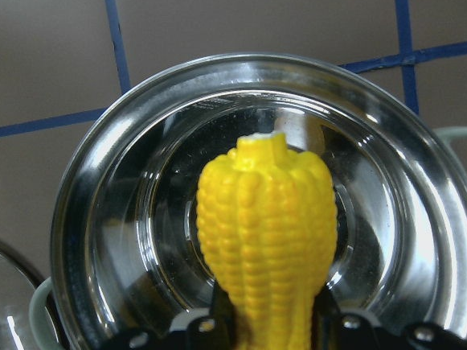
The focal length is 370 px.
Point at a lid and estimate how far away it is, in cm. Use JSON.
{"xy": [129, 146], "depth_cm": 22.3}
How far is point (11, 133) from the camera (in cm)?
35.9
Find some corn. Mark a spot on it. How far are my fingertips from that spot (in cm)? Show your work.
Where the fingertips would meet: pixel (268, 292), depth ~ 16.0 cm
Corn: pixel (266, 221), depth ~ 11.4 cm
Ahead = object depth - fingertip depth = 11.4 - 16.0 = -4.6 cm
Right of the fingertips ~ -0.4 cm
Down from the fingertips ~ -3.8 cm
Straight-line distance = sqrt(ahead**2 + right**2 + down**2) = sqrt((-4.6)**2 + (-0.4)**2 + (-3.8)**2) = 6.0 cm
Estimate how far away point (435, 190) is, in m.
0.189
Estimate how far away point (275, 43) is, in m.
0.307
